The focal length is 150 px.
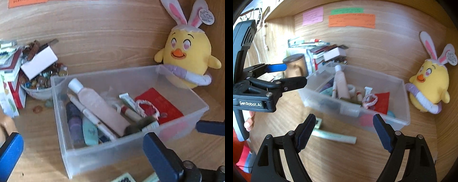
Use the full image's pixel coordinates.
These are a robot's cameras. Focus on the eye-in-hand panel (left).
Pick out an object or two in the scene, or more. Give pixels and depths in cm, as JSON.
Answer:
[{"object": "bin", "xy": [121, 153], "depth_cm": 18.7}, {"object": "yellow plush", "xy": [187, 55], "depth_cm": 33.4}]

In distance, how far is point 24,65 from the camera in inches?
9.61

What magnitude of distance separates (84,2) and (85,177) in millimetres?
349

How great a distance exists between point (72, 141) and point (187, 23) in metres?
0.427

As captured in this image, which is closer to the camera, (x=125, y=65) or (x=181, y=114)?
(x=181, y=114)

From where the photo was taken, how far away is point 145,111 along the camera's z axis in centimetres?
29.2

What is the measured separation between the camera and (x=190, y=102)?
271 millimetres

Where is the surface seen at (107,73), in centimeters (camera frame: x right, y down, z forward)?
(-0.9, -3.5, 28.9)

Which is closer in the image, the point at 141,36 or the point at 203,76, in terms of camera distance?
the point at 203,76

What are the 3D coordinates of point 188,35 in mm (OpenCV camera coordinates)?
(207, -144, 330)

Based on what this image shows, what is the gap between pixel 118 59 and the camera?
415mm

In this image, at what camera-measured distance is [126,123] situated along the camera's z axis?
0.242 metres

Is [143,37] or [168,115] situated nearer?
[168,115]

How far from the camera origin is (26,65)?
0.807 ft

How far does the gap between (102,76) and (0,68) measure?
19.2cm

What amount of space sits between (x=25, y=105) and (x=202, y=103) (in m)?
0.370

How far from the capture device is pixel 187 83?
34.9cm

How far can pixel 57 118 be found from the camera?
0.173m
